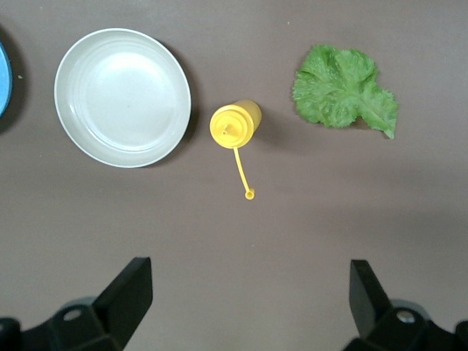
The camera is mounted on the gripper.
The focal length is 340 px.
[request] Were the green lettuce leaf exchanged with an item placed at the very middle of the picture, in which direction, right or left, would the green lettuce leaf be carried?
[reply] left
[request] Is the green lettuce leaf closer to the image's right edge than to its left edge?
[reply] yes
